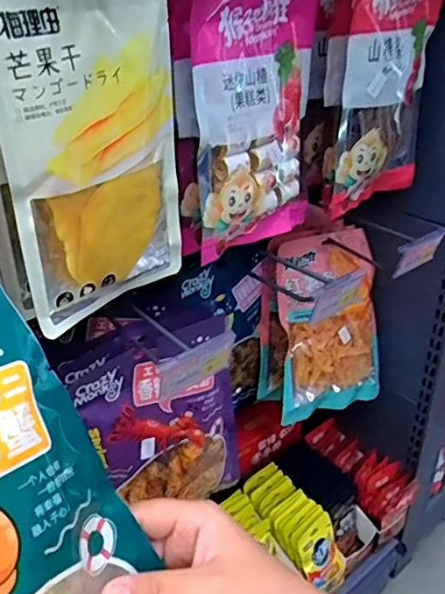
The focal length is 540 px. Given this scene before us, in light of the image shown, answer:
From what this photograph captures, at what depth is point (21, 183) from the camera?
35.5 cm

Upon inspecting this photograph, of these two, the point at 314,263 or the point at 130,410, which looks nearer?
the point at 130,410

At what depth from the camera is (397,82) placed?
0.568 meters

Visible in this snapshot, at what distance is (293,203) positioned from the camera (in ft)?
1.923

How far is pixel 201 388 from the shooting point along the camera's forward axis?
60.1cm

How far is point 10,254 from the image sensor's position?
0.410 metres

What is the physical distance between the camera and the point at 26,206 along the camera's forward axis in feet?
1.201

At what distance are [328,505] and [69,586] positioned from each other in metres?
0.715

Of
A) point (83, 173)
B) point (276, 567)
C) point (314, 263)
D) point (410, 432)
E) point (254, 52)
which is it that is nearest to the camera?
point (276, 567)

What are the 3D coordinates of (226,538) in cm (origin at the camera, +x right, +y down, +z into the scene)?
(0.2, 13.7, 30.9)

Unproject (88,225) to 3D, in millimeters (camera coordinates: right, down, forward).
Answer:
(-102, -54, 401)

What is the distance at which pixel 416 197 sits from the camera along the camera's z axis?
27.84 inches

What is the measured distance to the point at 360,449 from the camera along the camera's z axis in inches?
40.61

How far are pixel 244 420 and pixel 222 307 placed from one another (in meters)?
0.365

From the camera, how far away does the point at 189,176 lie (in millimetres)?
519

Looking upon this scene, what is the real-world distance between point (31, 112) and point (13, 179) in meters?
0.046

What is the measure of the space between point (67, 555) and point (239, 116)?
373 mm

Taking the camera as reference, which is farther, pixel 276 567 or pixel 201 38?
pixel 201 38

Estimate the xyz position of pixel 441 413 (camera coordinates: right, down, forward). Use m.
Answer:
(0.377, 0.201, 0.944)

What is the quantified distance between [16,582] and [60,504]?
0.123ft

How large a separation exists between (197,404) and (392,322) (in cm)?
35.8

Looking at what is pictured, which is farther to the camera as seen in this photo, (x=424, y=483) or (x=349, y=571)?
(x=424, y=483)

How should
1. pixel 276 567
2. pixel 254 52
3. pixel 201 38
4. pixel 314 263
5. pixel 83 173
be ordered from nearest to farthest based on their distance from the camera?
pixel 276 567
pixel 83 173
pixel 201 38
pixel 254 52
pixel 314 263
